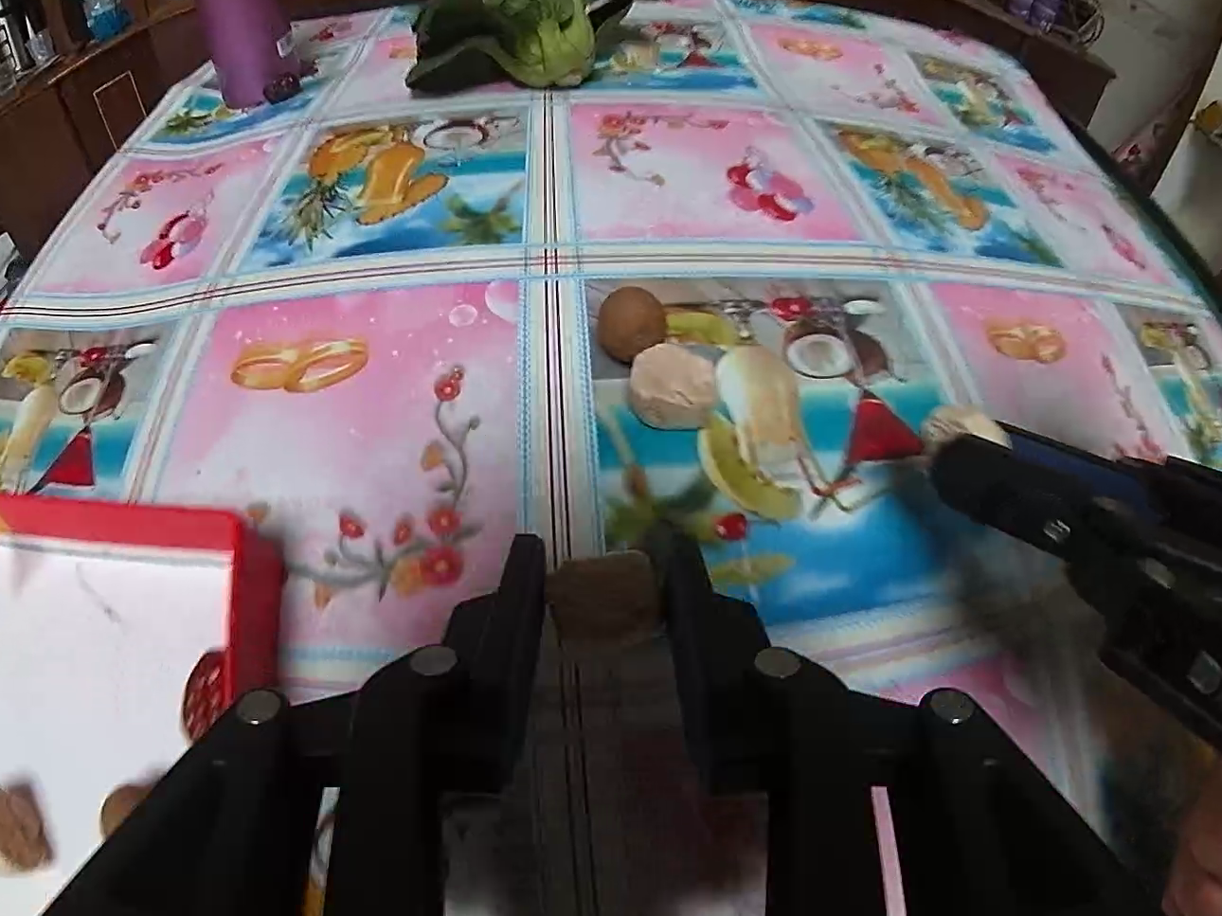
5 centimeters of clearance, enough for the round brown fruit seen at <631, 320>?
yep
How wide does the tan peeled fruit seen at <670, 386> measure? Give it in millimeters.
I'd say 24 millimeters.
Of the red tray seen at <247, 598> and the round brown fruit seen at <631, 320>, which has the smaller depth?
The red tray, it seems.
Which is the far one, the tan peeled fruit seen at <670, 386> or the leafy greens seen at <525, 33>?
The leafy greens is further.
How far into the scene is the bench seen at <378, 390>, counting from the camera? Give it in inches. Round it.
That's 7 inches.
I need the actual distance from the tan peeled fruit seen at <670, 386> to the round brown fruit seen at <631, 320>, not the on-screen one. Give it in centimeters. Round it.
About 2 centimeters, straight-line.
